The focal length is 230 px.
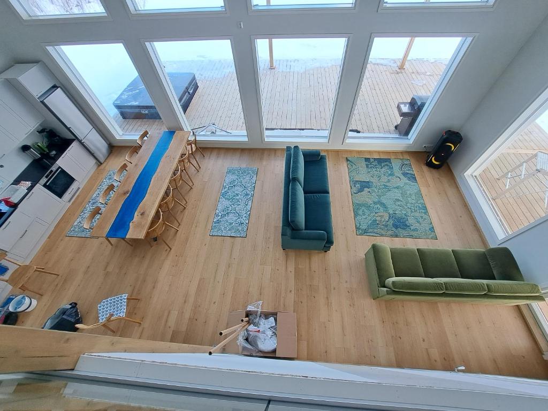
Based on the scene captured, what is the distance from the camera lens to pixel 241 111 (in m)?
4.75

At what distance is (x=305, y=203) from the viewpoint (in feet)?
12.1

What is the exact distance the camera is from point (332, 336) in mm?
2982

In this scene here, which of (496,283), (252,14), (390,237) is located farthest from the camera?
(390,237)

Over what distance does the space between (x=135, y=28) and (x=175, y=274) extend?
143 inches

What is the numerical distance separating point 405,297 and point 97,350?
2.98 metres

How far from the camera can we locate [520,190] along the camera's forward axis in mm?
3707

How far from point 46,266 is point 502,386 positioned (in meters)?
5.40

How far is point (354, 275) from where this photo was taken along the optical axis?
11.3 ft

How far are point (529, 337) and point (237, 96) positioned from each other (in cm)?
567

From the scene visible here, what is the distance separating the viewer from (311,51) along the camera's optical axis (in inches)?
147

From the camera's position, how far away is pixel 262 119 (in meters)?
4.43

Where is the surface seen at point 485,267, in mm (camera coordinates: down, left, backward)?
(830, -2809, -3115)

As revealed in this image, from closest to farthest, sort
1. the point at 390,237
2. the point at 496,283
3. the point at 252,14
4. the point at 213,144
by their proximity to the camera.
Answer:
the point at 496,283 → the point at 252,14 → the point at 390,237 → the point at 213,144

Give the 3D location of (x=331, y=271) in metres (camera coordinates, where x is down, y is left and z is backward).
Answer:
(0.98, -0.86, -3.48)

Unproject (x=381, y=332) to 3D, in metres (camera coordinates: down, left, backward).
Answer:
(1.62, -1.38, -3.00)

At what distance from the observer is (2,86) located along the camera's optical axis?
3.49 metres

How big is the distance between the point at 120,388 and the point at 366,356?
112 inches

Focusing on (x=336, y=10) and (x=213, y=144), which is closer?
(x=336, y=10)

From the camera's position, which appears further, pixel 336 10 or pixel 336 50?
pixel 336 50

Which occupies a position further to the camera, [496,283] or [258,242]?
[258,242]

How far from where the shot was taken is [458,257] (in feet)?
10.5

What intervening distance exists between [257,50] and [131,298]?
406cm
